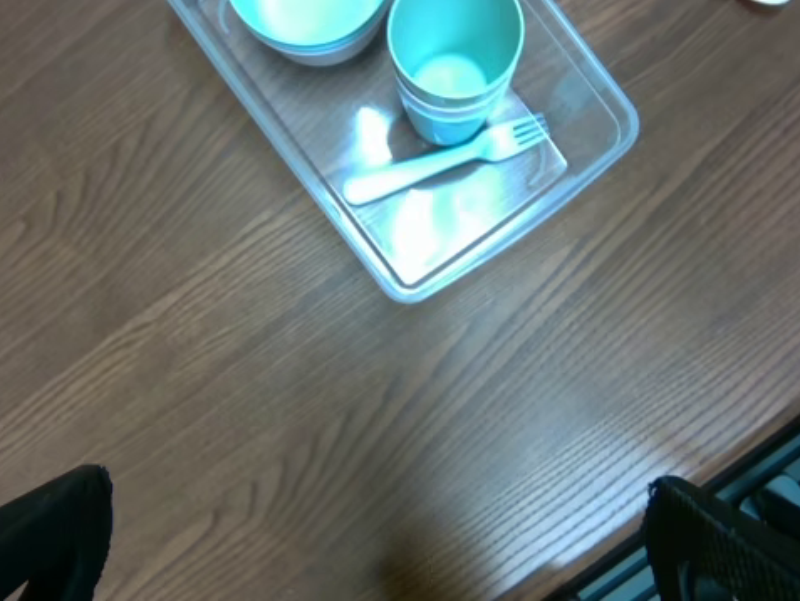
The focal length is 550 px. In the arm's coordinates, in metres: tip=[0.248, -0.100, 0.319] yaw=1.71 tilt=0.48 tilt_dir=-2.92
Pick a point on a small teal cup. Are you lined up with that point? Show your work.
Small teal cup: at (455, 36)
Spot straight below the gripper: (398, 354)
Offset right in the image ~ 0.037 m
Offset up in the image ~ 0.215 m
Image right, in the arm's axes = (cos(yaw), sin(yaw)) = (cos(1.71), sin(1.71)) = (-0.139, 0.990)
Image up, in the arm's axes = (-sin(yaw), cos(yaw)) = (-0.990, -0.139)
Move = offset right * image right + offset up * image up = 0.037 * (-0.139, 0.990) + 0.215 * (-0.990, -0.139) = (-0.218, 0.007) m
Target = tip + move = (0.248, -0.100) + (-0.218, 0.007) = (0.030, -0.093) m
Distance to move = sqrt((-0.218)**2 + 0.007**2) = 0.218 m
Lined up (within 0.02 m)? 0.218 >= 0.02, so no
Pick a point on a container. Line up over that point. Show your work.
Container: at (421, 237)
Spot straight below the gripper: (398, 354)
Offset right in the image ~ 0.018 m
Offset up in the image ~ 0.091 m
Image right, in the arm's axes = (cos(yaw), sin(yaw)) = (cos(1.71), sin(1.71)) = (-0.139, 0.990)
Image up, in the arm's axes = (-sin(yaw), cos(yaw)) = (-0.990, -0.139)
Move = offset right * image right + offset up * image up = 0.018 * (-0.139, 0.990) + 0.091 * (-0.990, -0.139) = (-0.093, 0.005) m
Target = tip + move = (0.248, -0.100) + (-0.093, 0.005) = (0.155, -0.095) m
Distance to move = sqrt((-0.093)**2 + 0.005**2) = 0.093 m
Lined up already (within 0.02 m)? 0.093 >= 0.02, so no
